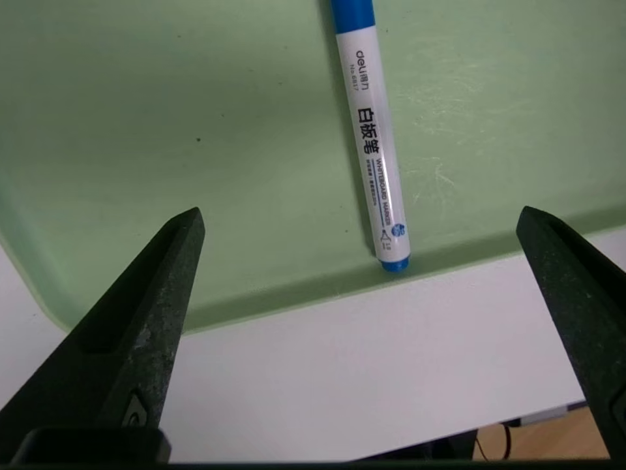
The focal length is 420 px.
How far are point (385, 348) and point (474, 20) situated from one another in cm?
16.9

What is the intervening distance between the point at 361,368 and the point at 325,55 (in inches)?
6.64

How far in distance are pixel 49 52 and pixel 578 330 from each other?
19.3 cm

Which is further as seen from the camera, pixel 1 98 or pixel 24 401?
pixel 1 98

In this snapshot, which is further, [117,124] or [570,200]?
[570,200]

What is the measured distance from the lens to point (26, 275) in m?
0.194

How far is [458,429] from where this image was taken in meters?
0.276

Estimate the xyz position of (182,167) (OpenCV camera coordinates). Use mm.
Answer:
(-55, -29, 181)

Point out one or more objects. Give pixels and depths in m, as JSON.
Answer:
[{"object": "marker", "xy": [378, 151], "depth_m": 0.171}]

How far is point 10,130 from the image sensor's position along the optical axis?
0.168 m

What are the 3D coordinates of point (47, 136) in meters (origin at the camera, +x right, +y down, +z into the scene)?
(-0.107, -0.040, 0.171)

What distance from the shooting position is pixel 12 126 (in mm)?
168

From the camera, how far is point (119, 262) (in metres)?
0.197

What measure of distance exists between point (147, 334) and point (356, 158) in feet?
0.420

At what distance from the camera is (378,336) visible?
23.5 cm

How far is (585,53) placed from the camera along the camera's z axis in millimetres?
177

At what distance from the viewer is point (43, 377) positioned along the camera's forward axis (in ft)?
0.230

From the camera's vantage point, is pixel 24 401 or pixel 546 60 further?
pixel 546 60
